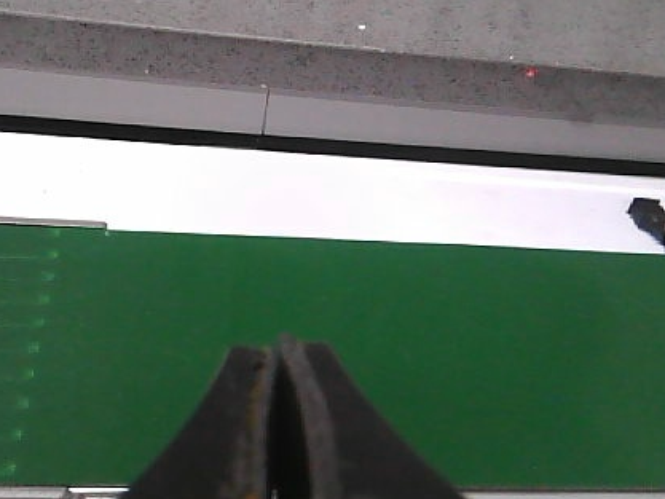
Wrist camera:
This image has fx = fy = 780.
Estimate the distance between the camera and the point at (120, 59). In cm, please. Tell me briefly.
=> It's about 54.4 centimeters away.
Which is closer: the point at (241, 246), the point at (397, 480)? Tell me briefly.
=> The point at (397, 480), it seems.
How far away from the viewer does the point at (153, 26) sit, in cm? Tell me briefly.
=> About 53.2 centimeters.
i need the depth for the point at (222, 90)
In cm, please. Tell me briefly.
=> Looks like 58.0 centimeters.
